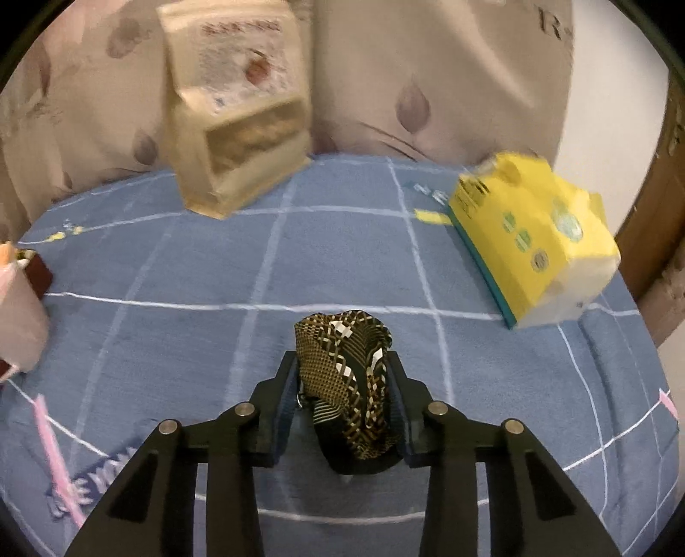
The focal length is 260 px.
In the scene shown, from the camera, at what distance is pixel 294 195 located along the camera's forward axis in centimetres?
27.2

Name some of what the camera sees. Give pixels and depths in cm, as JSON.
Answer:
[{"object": "curtain", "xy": [428, 85], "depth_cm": 27.4}, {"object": "bunched black-and-tan patterned cloth", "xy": [347, 377], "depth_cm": 9.6}, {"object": "paper bag", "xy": [240, 111], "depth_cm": 20.1}]

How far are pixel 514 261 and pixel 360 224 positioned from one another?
139mm

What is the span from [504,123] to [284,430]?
18.08 inches

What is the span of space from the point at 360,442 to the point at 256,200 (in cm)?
25.9

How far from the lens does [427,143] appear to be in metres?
0.351

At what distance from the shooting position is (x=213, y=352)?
0.150 metres

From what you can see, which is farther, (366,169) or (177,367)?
(366,169)

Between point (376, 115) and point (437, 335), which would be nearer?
point (437, 335)

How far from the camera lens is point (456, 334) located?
16.5 cm

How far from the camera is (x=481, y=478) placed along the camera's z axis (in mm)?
100

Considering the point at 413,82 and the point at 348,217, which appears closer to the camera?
the point at 348,217

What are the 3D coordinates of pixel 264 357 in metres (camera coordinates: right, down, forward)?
(-0.046, 0.040, 0.149)

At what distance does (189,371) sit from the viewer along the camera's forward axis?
0.139 metres

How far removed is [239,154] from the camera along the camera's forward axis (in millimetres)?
226

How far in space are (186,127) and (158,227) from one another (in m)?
0.119

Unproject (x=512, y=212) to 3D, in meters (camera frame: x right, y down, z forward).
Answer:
(0.128, -0.059, 0.161)

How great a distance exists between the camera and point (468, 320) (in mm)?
174
